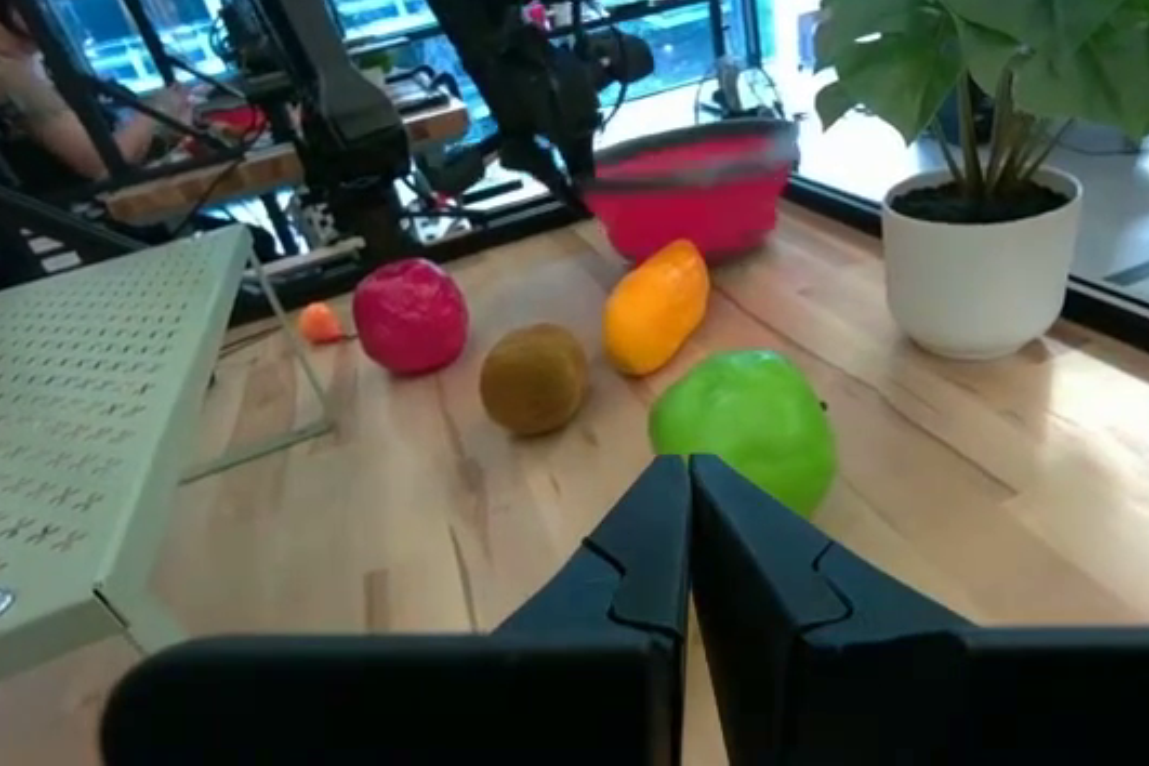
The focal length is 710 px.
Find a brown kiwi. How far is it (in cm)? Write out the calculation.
Position in the image: (533, 386)
Endpoints: (534, 325), (534, 433)
Span in pixels = 433 − 325 = 108 px
True span ≈ 6.1 cm
Depth = focal length × true span ÷ span in pixels = 710 × 6.1 ÷ 108 = 40.1 cm
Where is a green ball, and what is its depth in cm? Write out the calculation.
Position in the image: (738, 412)
Endpoints: (674, 384), (834, 454)
Span in pixels = √((834 − 674)² + (454 − 384)²) = 175 px
True span ≈ 6.9 cm
Depth = focal length × true span ÷ span in pixels = 710 × 6.9 ÷ 175 = 28.0 cm
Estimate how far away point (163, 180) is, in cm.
152.5
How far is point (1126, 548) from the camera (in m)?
0.261
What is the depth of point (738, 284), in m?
0.522
